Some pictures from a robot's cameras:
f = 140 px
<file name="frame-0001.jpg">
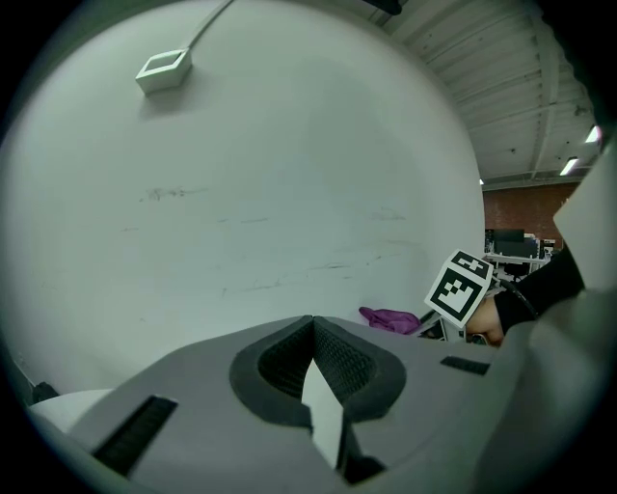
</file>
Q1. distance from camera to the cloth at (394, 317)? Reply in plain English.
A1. About 24.4 cm from the camera.

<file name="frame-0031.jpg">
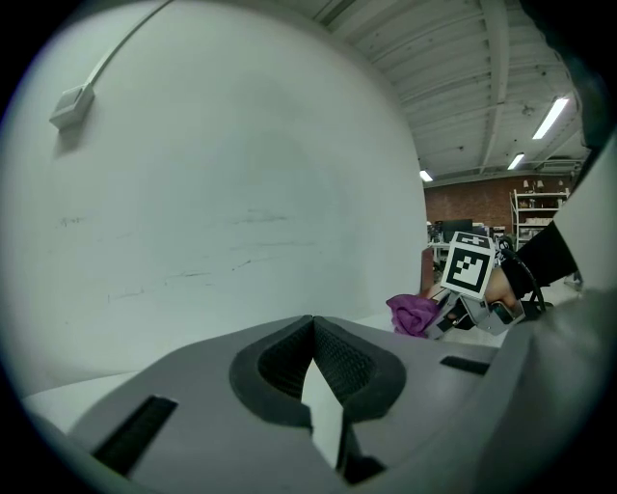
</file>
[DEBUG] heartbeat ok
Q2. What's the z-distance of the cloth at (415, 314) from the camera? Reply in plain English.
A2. I'd estimate 21.7 cm.

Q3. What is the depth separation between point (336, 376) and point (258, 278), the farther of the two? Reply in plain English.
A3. By about 22.3 cm.

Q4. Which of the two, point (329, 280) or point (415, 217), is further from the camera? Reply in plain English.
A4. Point (415, 217) is farther.

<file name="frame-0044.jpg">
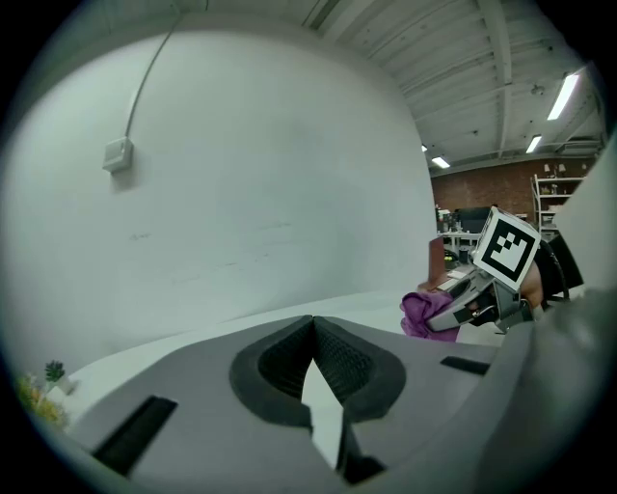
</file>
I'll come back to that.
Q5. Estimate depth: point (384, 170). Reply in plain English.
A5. Depth: 71.7 cm.

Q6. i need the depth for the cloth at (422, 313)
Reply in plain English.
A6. It's 17.4 cm away.

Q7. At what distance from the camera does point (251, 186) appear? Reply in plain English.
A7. 41.9 cm, roughly.

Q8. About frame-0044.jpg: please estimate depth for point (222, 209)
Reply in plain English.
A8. Point (222, 209) sits about 38.5 cm away.

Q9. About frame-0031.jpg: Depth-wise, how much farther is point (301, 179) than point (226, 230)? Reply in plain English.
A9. Point (301, 179) sits 9.6 cm further back.

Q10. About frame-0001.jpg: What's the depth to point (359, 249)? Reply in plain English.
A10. Roughly 27.0 cm.

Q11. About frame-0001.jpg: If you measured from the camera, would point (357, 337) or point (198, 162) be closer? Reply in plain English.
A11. Point (357, 337).

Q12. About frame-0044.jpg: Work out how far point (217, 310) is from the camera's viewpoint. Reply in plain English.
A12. I'd estimate 38.5 cm.

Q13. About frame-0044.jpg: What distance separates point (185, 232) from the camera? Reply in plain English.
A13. Roughly 34.0 cm.

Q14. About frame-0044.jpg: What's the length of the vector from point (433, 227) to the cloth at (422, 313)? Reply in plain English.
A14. 134.1 cm or so.

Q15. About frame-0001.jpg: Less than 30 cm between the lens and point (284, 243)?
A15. Yes

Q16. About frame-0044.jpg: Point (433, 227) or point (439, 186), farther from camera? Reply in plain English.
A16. Point (439, 186) is further.

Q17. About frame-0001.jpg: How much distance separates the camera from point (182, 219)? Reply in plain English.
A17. Roughly 16.4 cm.

